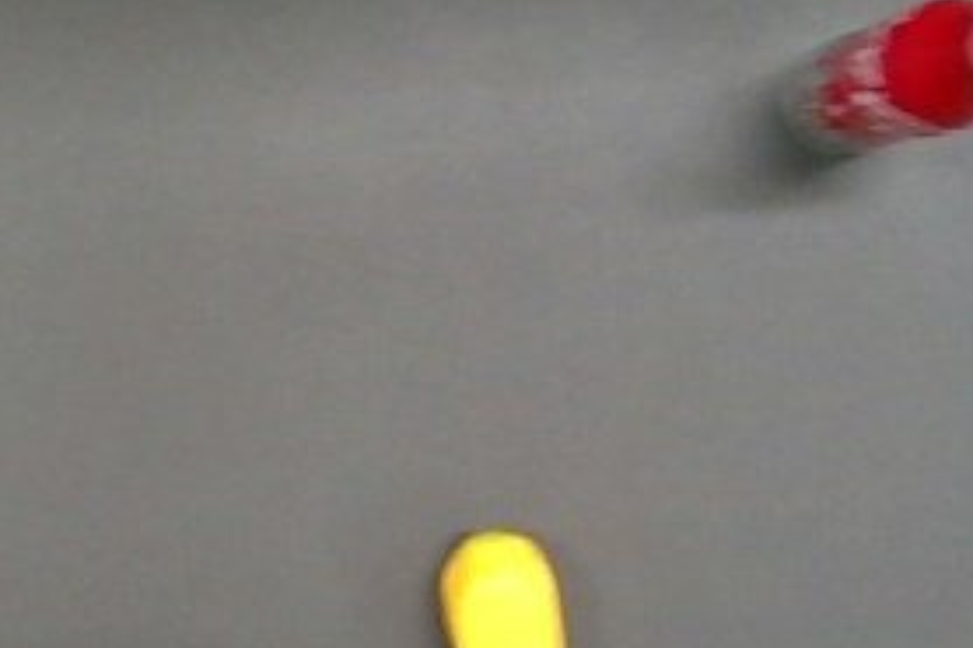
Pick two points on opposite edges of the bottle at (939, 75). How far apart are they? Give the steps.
Actual span ~ 4.8 cm
Opposite edges: (912, 12), (962, 128)
Span in the image = sqrt((962 - 912)**2 + (128 - 12)**2) = 126 px
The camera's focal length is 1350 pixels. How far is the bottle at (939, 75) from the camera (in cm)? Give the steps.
Distance = focal length * actual span / span in the image = 1350 * 4.8 / 126 = 51.4 cm
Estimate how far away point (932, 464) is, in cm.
64.0
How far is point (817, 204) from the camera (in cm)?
62.4
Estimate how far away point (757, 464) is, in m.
0.640
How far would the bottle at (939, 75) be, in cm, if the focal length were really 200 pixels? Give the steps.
Distance = focal length * actual span / span in the image = 200 * 4.8 / 126 = 7.6 cm
